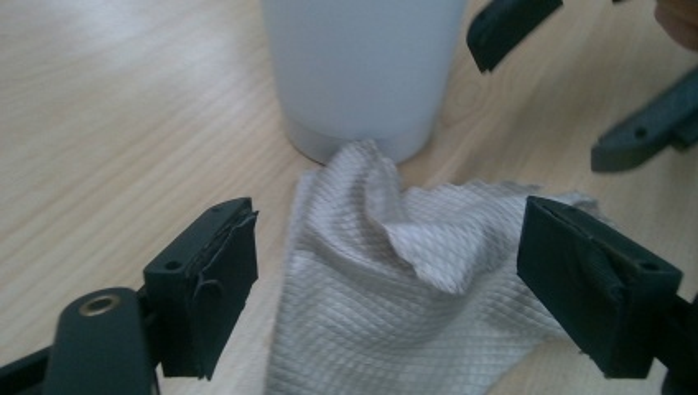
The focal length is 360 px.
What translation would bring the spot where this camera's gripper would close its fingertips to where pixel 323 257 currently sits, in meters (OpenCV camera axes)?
(-0.019, 0.014, 0.015)

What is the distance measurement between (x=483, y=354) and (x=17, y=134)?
24.9 centimetres

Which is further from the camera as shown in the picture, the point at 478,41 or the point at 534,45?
the point at 534,45

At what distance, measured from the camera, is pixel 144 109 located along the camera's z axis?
201 mm

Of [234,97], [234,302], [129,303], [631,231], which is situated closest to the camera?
[129,303]

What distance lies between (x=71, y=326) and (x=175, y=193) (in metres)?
0.121

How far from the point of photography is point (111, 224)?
15.9cm

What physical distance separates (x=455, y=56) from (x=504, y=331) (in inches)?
6.92

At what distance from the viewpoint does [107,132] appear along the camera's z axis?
0.190 meters

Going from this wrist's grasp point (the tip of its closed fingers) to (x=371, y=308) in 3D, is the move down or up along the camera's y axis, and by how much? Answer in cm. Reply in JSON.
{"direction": "down", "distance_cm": 3.2}

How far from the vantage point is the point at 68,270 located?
0.147 m

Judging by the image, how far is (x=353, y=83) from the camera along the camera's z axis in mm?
138

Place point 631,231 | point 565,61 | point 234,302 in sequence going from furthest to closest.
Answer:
point 565,61
point 631,231
point 234,302

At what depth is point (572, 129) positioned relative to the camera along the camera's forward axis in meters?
0.198

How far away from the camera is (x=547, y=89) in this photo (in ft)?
0.709

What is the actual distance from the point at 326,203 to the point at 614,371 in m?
0.095

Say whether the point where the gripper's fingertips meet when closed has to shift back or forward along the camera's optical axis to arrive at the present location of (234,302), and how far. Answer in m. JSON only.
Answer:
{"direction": "back", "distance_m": 0.031}

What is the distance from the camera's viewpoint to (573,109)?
0.207 meters

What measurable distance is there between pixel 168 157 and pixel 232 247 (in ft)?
0.411

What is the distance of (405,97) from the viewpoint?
14.9 centimetres

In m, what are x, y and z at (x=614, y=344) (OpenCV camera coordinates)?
(0.047, 0.026, 0.062)

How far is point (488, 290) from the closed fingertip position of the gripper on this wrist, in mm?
49

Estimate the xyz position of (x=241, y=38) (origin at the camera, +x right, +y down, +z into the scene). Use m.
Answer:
(-0.073, -0.108, 0.241)

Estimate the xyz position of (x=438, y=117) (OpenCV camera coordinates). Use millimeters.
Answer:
(50, -45, 201)

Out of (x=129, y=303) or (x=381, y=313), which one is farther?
(x=381, y=313)

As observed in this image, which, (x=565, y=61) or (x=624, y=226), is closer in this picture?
(x=624, y=226)

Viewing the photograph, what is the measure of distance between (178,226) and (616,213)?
0.203m
